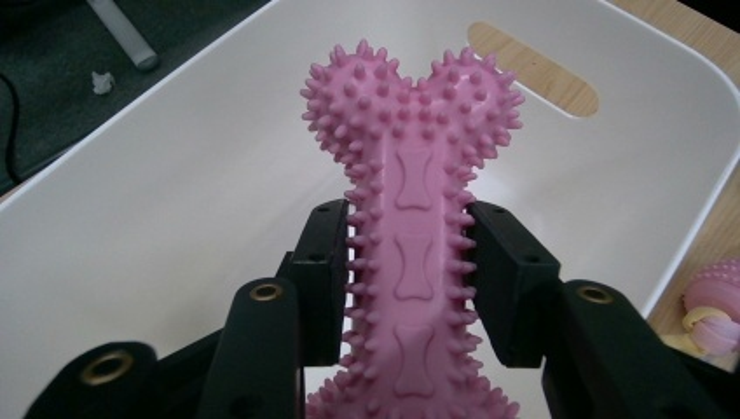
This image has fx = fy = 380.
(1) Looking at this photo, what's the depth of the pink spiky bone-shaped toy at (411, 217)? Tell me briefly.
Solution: From the lens, the pink spiky bone-shaped toy at (411, 217) is about 7.6 centimeters away.
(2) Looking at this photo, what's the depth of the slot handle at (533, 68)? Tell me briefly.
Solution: From the lens, the slot handle at (533, 68) is about 33.4 centimeters away.
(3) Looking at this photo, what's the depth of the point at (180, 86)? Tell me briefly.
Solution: From the lens, the point at (180, 86) is about 15.8 centimeters away.
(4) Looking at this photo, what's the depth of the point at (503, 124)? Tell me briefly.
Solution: From the lens, the point at (503, 124) is about 8.2 centimeters away.
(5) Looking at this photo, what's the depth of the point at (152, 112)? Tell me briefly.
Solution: From the lens, the point at (152, 112) is about 15.6 centimeters away.
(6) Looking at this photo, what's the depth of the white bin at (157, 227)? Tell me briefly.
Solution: From the lens, the white bin at (157, 227) is about 19.5 centimeters away.
